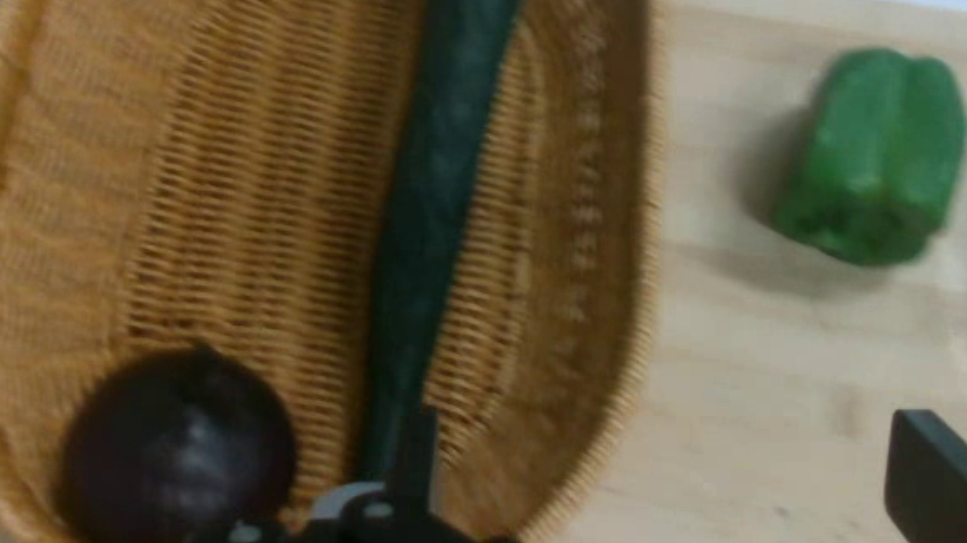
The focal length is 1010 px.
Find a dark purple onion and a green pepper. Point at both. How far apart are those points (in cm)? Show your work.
Dark purple onion: at (177, 446), depth: about 36.1 cm
Green pepper: at (877, 156), depth: about 39.4 cm
Offset across the image: about 28.2 cm
Depth offset = 39.4 - 36.1 = 3.3 cm
Total distance = sqrt(offset across the image^2 + depth offset^2) = sqrt(28.2^2 + 3.3^2) = 28.4 cm
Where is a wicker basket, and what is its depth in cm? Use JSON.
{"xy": [55, 106], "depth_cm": 42.2}
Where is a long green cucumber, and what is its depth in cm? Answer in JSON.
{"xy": [448, 139], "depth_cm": 38.2}
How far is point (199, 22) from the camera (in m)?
0.47
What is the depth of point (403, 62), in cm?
46.9
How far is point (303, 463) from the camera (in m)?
0.40
